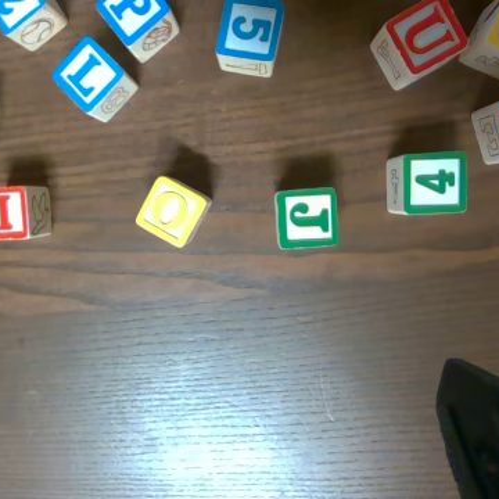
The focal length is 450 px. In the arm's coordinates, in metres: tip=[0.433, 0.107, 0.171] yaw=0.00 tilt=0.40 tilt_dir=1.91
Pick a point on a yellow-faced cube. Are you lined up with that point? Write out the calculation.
Yellow-faced cube: pixel (176, 205)
Spot straight below the gripper: (237, 290)
Gap right in the image: about -0.031 m
Gap up in the image: about 0.050 m
Image right, in the arm's axes = (cos(yaw), sin(yaw)) = (cos(0.00), sin(0.00)) = (1.000, 0.000)
Image up, in the arm's axes = (-sin(yaw), cos(yaw)) = (0.000, 1.000)
Move = gap right * image right + gap up * image up = -0.031 * (1.000, 0.000) + 0.050 * (0.000, 1.000) = (-0.031, 0.050) m
Goal = tip + move = (0.433, 0.107) + (-0.031, 0.050) = (0.402, 0.157) m
Length of the move = sqrt((-0.031)^2 + 0.050^2) = 0.059 m
Lined up (within 0.02 m)? 0.059 >= 0.02, so no
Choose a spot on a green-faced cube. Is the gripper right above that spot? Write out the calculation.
Green-faced cube: pixel (426, 175)
Spot straight below the gripper: (237, 290)
Gap right in the image: about 0.095 m
Gap up in the image: about 0.065 m
Image right, in the arm's axes = (cos(yaw), sin(yaw)) = (cos(0.00), sin(0.00)) = (1.000, 0.000)
Image up, in the arm's axes = (-sin(yaw), cos(yaw)) = (0.000, 1.000)
Move = gap right * image right + gap up * image up = 0.095 * (1.000, 0.000) + 0.065 * (0.000, 1.000) = (0.095, 0.065) m
Goal = tip + move = (0.433, 0.107) + (0.095, 0.065) = (0.528, 0.172) m
Length of the move = sqrt(0.095^2 + 0.065^2) = 0.115 m
Lined up (within 0.02 m)? 0.115 >= 0.02, so no
